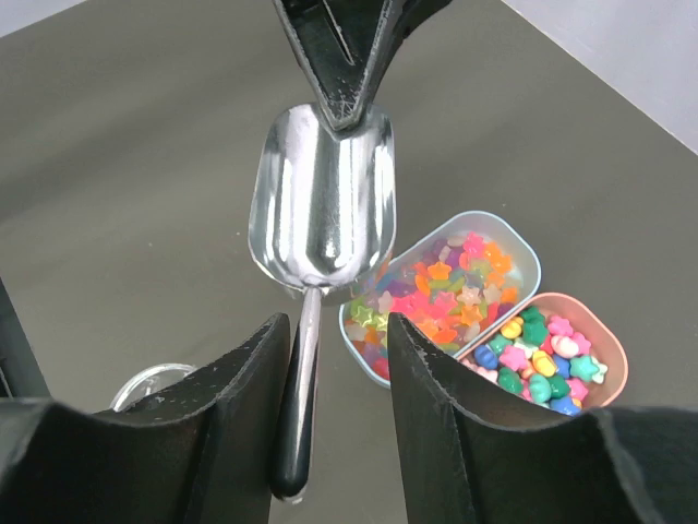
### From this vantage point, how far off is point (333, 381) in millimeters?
392 mm

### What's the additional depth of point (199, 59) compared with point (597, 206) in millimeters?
90 mm

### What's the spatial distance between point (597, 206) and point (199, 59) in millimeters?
515 mm

